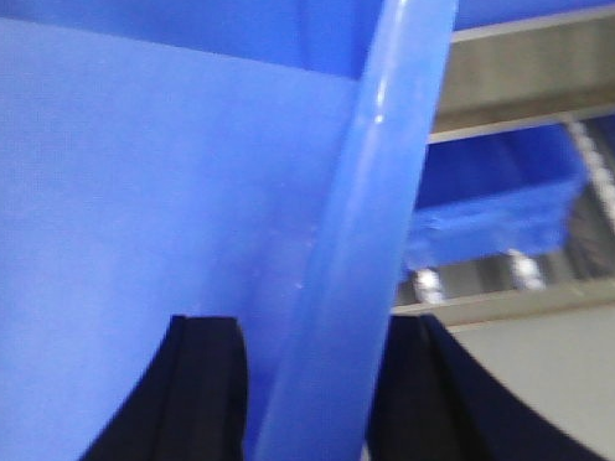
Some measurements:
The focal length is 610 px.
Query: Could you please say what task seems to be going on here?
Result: The gripper seems to be grasping or handling a large blue object.
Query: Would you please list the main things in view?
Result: A large blue object, dark gripper fingers, metal strips and a pale surface
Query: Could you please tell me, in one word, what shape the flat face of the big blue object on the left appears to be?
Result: Rectangular
Query: Estimate the real-world distance between the spot at (x=92, y=187) and the surface at (x=62, y=237). Roughly is fine.
Result: ~0.03 meters
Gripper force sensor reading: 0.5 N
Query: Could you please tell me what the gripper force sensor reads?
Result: 0.5 N
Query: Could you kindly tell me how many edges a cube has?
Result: 12 edges
